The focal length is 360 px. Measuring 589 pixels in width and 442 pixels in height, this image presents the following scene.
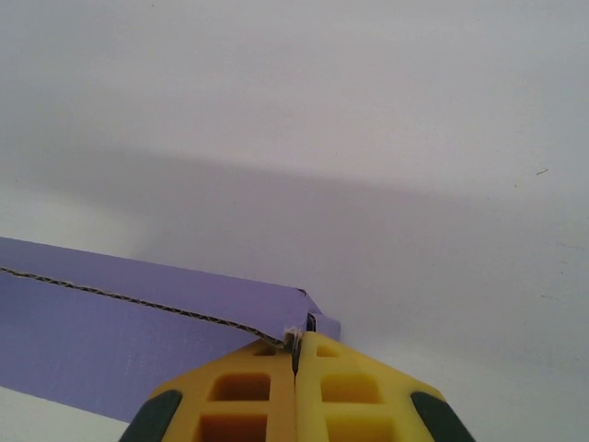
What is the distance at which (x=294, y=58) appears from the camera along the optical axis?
28.6 cm

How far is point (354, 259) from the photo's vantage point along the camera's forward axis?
0.220m

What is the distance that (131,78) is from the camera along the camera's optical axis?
307 mm

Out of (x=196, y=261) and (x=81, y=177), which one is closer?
(x=196, y=261)

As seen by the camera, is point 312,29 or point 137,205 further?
point 312,29

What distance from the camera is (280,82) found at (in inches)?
11.01

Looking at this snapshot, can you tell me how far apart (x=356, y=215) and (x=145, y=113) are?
0.191m

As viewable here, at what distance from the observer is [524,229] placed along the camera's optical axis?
210mm

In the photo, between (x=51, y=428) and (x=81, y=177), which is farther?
(x=81, y=177)

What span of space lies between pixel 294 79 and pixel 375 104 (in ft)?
0.219

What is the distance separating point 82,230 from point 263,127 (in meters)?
0.152

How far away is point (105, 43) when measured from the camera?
12.94 inches

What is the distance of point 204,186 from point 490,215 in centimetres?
18.8

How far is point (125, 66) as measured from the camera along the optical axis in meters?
0.313

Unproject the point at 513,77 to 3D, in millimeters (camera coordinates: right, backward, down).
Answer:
(151, -248, -99)

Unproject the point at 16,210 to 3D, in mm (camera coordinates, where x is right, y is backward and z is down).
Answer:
(-218, -276, -8)

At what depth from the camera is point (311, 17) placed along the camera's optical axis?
29.9 centimetres

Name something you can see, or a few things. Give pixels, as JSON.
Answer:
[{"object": "box", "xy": [120, 322]}]
